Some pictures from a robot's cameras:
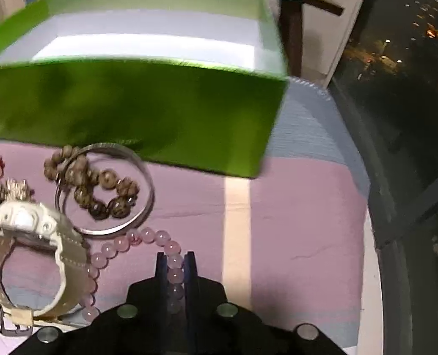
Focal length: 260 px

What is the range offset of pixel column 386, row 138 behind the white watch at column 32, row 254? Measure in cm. 61.7
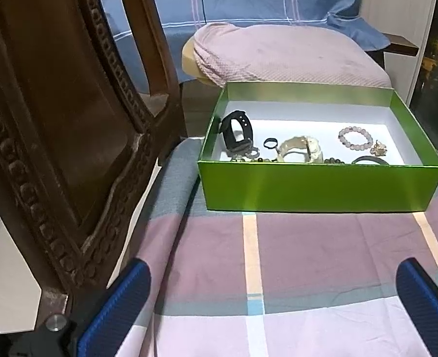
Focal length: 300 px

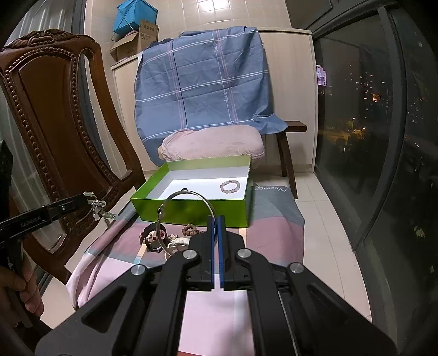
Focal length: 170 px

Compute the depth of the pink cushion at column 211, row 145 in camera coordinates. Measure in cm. 56.9
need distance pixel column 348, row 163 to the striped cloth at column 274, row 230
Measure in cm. 78.7
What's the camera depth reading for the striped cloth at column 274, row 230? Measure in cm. 30.1
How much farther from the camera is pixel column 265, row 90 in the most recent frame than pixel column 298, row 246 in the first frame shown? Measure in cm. 79.2
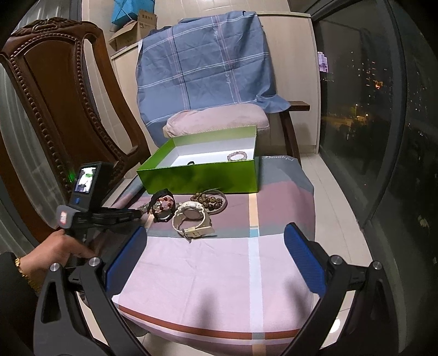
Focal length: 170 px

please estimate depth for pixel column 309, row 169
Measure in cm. 104.2
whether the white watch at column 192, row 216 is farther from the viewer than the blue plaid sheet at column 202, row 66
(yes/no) no
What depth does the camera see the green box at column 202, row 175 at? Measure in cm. 32.9
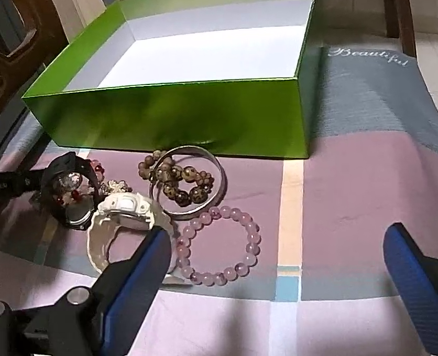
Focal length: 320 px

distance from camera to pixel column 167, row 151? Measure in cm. 26.6
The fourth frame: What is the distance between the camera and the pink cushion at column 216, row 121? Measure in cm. 54.8
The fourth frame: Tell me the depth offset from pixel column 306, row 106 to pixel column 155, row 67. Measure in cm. 13.7
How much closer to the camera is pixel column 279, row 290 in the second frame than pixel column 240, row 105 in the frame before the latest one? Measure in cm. 44.0
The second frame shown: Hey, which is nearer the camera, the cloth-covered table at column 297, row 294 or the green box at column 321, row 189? cloth-covered table
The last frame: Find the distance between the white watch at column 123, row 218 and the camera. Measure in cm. 20.9
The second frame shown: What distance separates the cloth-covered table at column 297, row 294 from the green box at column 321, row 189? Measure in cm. 11.4
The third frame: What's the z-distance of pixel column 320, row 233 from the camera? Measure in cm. 72.8
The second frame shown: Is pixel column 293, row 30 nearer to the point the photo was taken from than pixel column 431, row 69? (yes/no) yes
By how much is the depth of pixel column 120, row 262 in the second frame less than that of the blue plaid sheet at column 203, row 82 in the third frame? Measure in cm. 72.8
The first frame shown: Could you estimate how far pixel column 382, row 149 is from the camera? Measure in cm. 74.3
